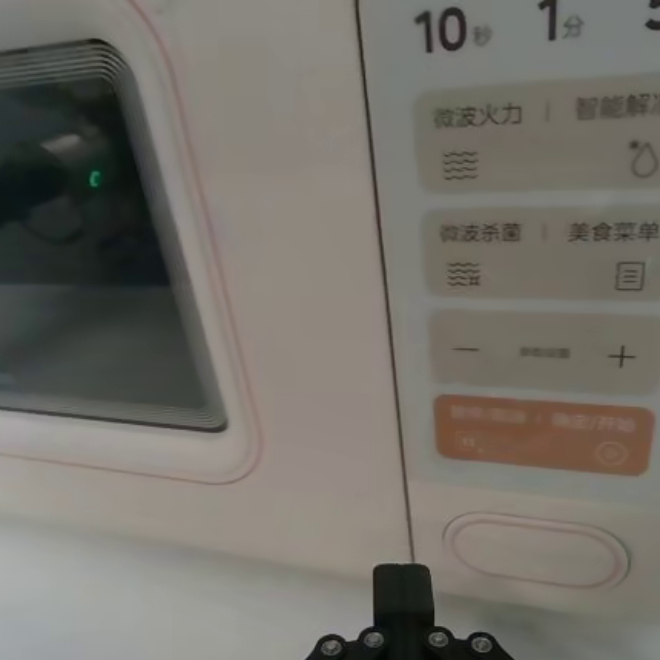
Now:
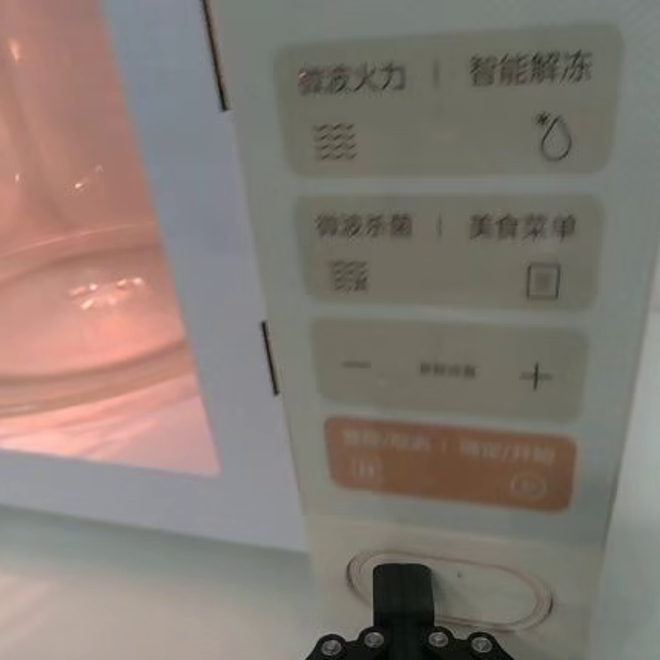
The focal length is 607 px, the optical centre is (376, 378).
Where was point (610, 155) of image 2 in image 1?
out of view
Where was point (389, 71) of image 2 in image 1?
[508, 109]
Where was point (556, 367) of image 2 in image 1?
[639, 348]
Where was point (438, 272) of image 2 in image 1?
[541, 270]
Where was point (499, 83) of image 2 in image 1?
[599, 117]
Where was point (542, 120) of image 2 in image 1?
[634, 146]
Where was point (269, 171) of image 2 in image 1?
[403, 189]
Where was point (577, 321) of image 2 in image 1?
[659, 309]
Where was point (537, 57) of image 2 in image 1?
[631, 97]
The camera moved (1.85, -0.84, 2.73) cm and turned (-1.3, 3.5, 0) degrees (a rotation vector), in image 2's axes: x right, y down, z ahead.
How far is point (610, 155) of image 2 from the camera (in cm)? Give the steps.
Same point in image 1: out of view, so can't triangulate
Depth by eye ≈ 10.1 cm
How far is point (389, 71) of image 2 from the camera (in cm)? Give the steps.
Same point in image 1: (508, 109)
Lens distortion: small
Corrected for the turn = (508, 109) rotated by (1.3, -3.5, 0) degrees = (471, 96)
Parallax in x = 471 - 389 = 82 px
Pixels from centre = 471 - 376 = 95 px
Depth = (focal length × move right - pixels from centre × move ahead) / parallax = (607 × 1.85 - 95 × 2.73) / 82 = (1122.95 - 259.35) / 82 = 863.6 / 82 = 10.5 cm
